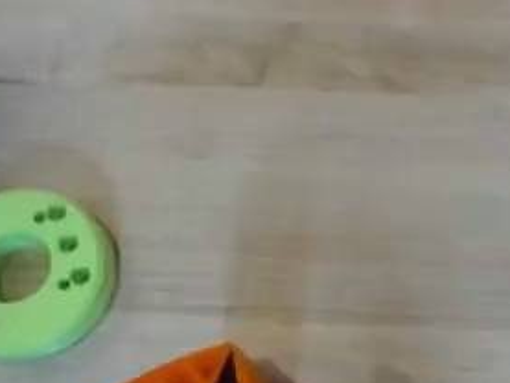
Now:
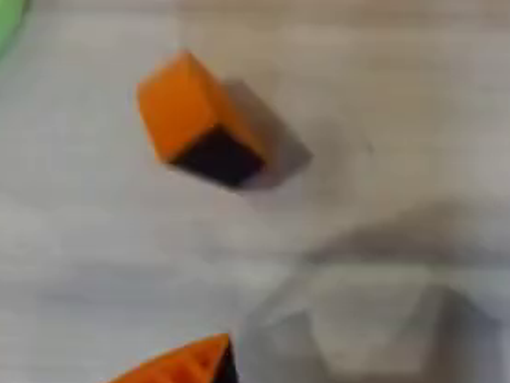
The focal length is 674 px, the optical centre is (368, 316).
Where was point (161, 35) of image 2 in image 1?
[209, 328]
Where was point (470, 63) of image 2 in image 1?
[449, 351]
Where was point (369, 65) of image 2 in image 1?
[369, 351]
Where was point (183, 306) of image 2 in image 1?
out of view
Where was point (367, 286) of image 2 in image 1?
out of view
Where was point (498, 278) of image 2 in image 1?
out of view
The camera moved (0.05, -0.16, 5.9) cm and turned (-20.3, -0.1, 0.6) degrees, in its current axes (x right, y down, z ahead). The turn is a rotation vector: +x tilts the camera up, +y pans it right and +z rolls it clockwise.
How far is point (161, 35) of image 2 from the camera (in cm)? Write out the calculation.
Match in image 1: (209, 328)
Lens distortion: small
Corrected for the turn = (209, 328) rotated by (20.3, 0.1, -0.6) degrees = (200, 82)
Shift in y = 82 - 35 = 47 px
Pixels from centre = 82 - 316 = -234 px
Depth = (focal length · move down - pixels from centre · move ahead) / shift = (674 · (-0.16) - (-234) · 5.9) / 47 = (-107.84 - (-1380.6)) / 47 = 1272.76 / 47 = 27.1 cm
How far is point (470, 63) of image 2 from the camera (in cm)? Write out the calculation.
Match in image 1: (449, 351)
Lens distortion: small
Corrected for the turn = (449, 351) rotated by (20.3, 0.1, -0.6) degrees = (453, 105)
Shift in y = 105 - 63 = 42 px
Pixels from centre = 105 - 316 = -211 px
Depth = (focal length · move down - pixels from centre · move ahead) / shift = (674 · (-0.16) - (-211) · 5.9) / 42 = (-107.84 - (-1244.9)) / 42 = 1137.06 / 42 = 27.1 cm
